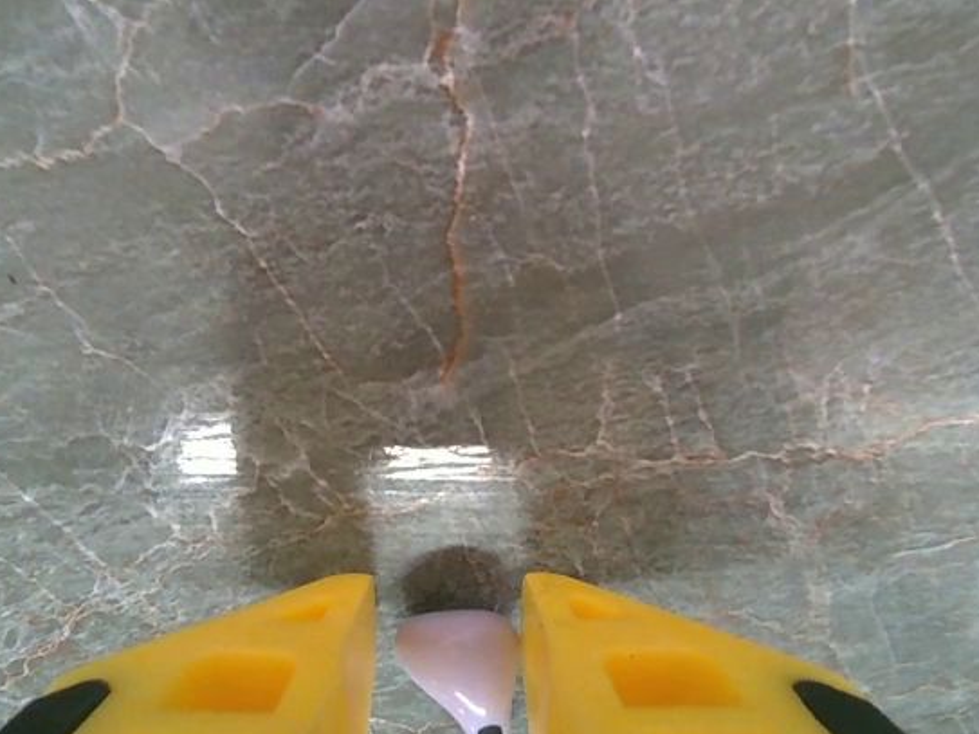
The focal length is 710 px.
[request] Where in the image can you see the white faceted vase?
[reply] not in frame
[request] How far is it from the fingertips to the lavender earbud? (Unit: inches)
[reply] 0.3
